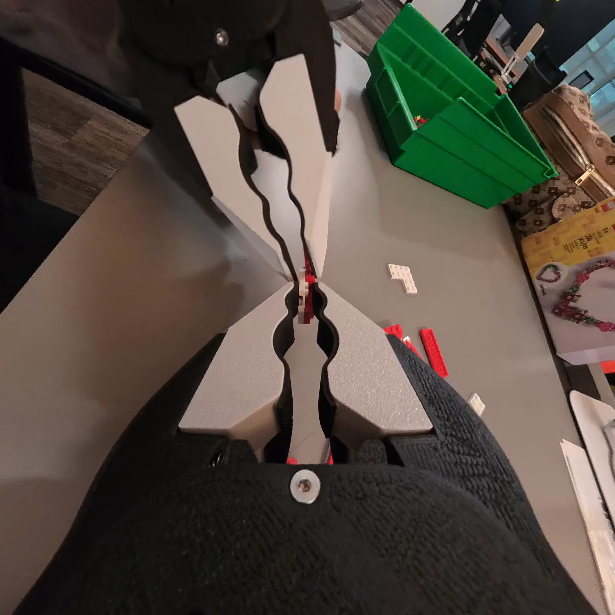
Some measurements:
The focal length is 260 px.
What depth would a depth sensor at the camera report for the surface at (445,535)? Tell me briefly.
The surface at (445,535) has a depth from the camera of 1.7in.

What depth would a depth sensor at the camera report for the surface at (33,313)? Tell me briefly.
The surface at (33,313) has a depth from the camera of 4.9in.

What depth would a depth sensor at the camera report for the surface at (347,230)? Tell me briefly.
The surface at (347,230) has a depth from the camera of 10.5in.

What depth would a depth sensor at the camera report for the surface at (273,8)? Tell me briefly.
The surface at (273,8) has a depth from the camera of 4.2in.

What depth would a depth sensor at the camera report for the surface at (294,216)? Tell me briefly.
The surface at (294,216) has a depth from the camera of 9.4in.

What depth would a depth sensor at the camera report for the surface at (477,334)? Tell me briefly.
The surface at (477,334) has a depth from the camera of 12.3in.

